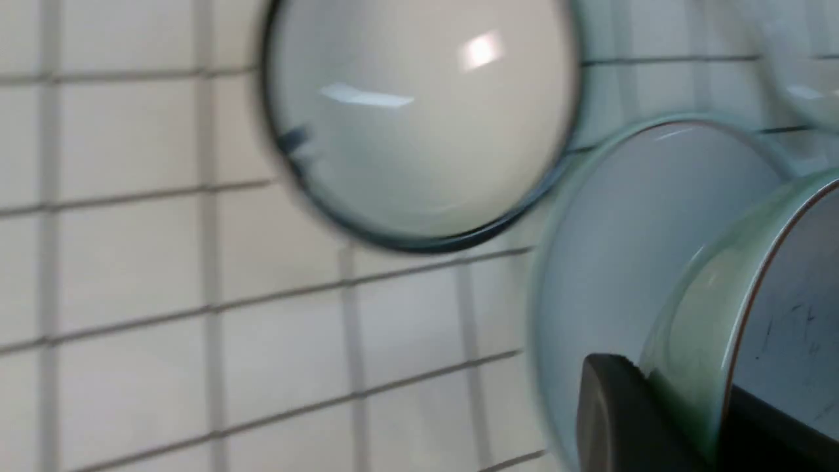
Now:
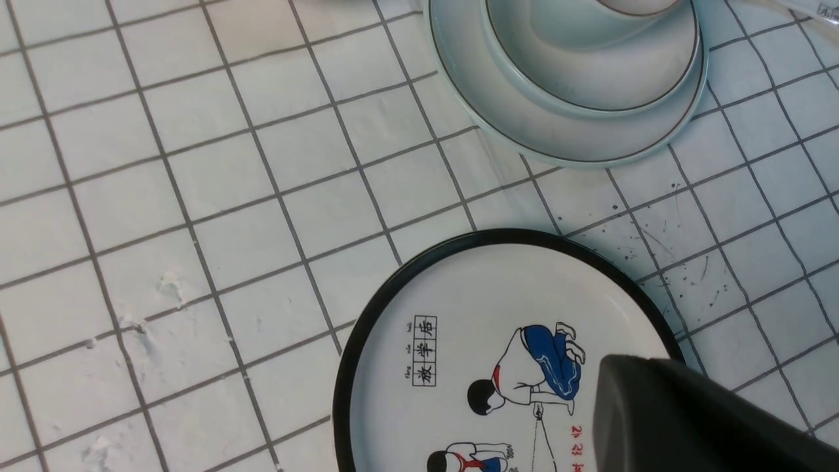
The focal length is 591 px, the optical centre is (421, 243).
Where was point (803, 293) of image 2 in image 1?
out of view
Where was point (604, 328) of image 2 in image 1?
out of view
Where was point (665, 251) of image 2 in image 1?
out of view
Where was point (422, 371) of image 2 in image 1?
out of view
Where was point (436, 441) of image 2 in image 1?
out of view
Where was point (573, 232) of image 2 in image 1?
out of view
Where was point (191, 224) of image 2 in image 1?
out of view
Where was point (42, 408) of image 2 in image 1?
out of view
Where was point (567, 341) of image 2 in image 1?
out of view
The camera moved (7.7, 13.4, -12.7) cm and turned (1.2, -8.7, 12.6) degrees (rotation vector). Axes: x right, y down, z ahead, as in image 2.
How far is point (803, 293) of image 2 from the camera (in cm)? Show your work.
Match in image 1: out of view, so can't triangulate
Depth ≈ 36.8 cm
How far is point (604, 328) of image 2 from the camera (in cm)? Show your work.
Match in image 1: out of view, so can't triangulate
Depth ≈ 32.9 cm
